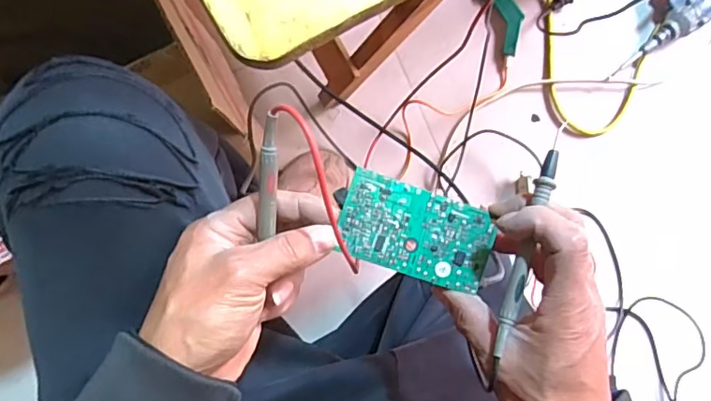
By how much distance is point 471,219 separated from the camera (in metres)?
0.342

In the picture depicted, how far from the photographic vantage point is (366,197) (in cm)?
34.3

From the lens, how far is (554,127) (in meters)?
0.872

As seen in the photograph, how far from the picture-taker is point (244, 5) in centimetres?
33.7

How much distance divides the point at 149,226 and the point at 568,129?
72.5cm

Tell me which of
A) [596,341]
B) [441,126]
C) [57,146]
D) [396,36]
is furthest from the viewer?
[441,126]

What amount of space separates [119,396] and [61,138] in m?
0.149

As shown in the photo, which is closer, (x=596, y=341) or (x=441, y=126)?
(x=596, y=341)

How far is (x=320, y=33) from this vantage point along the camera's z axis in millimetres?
336

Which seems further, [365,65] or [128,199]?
[365,65]

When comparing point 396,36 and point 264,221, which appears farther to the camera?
point 396,36

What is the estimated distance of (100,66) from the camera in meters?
0.360

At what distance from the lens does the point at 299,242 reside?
1.064 feet

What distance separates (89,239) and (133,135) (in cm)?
6.6

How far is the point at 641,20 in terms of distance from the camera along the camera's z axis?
88.3 cm

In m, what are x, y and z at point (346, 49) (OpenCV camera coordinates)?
(-0.010, -0.208, 0.760)

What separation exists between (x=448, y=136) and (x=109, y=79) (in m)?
0.603

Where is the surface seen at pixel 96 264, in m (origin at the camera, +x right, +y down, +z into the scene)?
(-0.153, 0.039, 0.335)

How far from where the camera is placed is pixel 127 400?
0.927 ft

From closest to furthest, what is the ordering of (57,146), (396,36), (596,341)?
(596,341) → (57,146) → (396,36)

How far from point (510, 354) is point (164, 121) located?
10.10 inches

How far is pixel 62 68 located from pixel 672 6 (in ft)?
2.830

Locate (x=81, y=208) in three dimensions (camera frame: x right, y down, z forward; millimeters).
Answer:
(-156, 5, 326)
